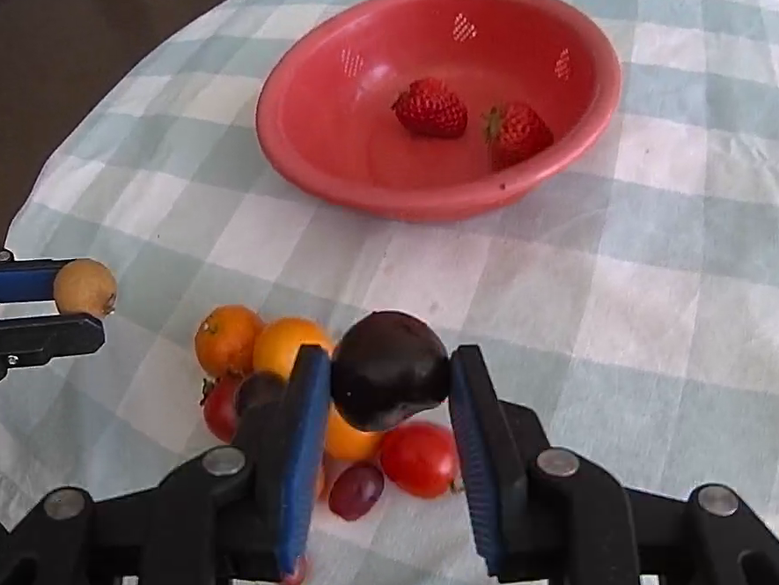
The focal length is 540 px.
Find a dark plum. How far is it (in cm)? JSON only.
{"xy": [392, 381], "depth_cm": 11.5}
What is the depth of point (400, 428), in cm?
20.4
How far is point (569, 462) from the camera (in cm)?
7.9
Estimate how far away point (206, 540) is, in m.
0.062
